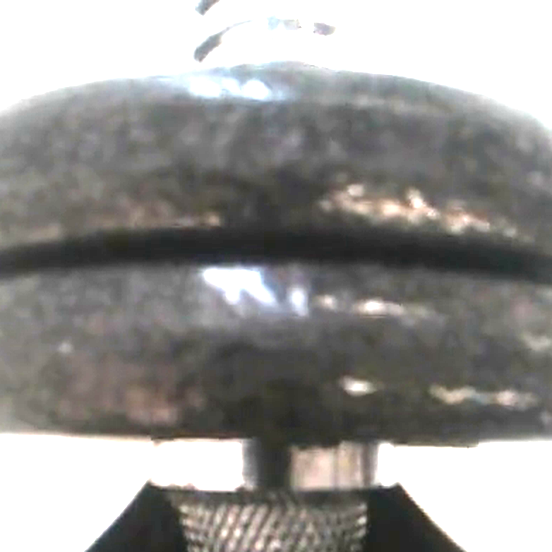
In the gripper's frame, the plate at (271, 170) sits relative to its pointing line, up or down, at 6.2 centimetres up.
